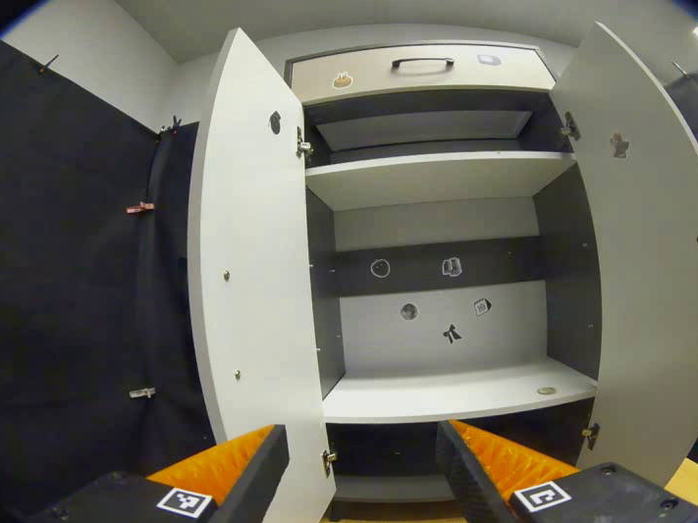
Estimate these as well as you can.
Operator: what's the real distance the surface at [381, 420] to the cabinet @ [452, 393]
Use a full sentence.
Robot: The direct distance between the surface at [381, 420] and the cabinet @ [452, 393] works out to 15.9cm.
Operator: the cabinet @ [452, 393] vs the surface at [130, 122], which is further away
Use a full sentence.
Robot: Checking the cabinet @ [452, 393] against the surface at [130, 122], the farther from the camera turns out to be the surface at [130, 122].
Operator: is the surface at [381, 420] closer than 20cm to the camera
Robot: No
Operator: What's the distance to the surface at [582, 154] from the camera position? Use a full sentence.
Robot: In this image, the depth of the surface at [582, 154] is roughly 39.4cm.
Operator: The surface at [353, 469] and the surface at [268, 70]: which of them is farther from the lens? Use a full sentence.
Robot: As for the surface at [353, 469] and the surface at [268, 70], the farther away is the surface at [353, 469].
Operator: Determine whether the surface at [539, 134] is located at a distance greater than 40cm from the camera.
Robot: Yes
